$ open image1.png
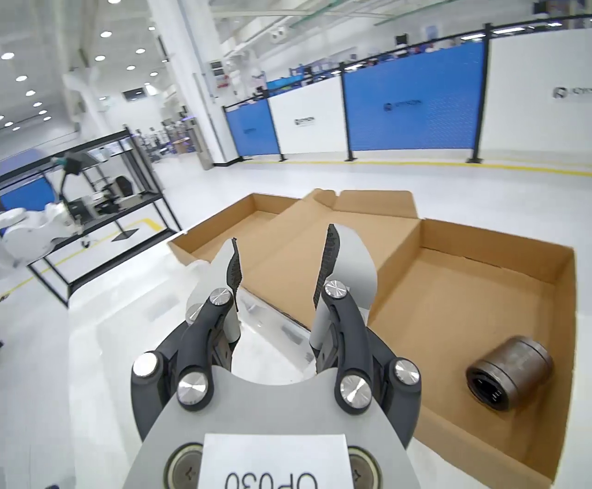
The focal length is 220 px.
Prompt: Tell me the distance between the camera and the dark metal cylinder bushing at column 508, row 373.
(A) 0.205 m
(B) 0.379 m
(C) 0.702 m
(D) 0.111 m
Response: A

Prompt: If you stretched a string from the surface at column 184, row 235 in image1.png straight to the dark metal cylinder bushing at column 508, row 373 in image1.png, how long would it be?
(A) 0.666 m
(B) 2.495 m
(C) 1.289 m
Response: A

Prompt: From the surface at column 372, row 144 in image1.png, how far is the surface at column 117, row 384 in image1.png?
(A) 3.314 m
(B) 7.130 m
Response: A

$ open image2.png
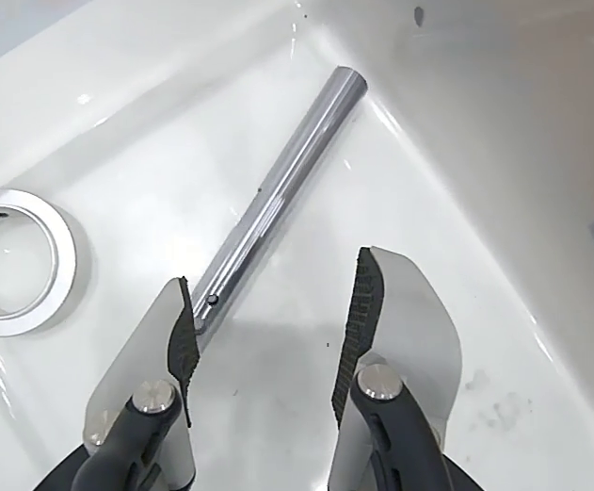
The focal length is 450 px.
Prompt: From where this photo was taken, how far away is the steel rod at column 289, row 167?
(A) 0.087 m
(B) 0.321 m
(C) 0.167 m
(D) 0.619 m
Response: C

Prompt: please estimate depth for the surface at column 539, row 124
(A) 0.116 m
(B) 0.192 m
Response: A

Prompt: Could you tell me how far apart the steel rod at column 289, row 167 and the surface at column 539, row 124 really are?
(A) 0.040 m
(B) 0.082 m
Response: B

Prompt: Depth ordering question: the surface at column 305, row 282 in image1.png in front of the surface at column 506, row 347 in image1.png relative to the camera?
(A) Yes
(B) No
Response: B

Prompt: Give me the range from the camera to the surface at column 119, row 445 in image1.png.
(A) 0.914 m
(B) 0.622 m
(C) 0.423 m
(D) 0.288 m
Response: D

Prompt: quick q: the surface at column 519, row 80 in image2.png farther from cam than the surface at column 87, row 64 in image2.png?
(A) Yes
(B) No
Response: B

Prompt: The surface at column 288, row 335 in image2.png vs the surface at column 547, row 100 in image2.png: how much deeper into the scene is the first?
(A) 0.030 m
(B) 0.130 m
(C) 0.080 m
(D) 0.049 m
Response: D

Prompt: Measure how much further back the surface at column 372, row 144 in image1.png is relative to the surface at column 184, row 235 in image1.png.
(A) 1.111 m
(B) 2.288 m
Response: B

